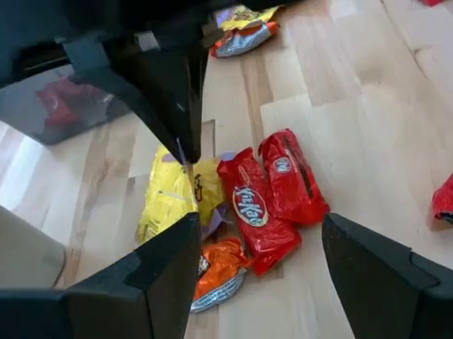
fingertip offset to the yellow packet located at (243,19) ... 1 millimeter to the left, 100 millimeters up, 278 millimeters forward
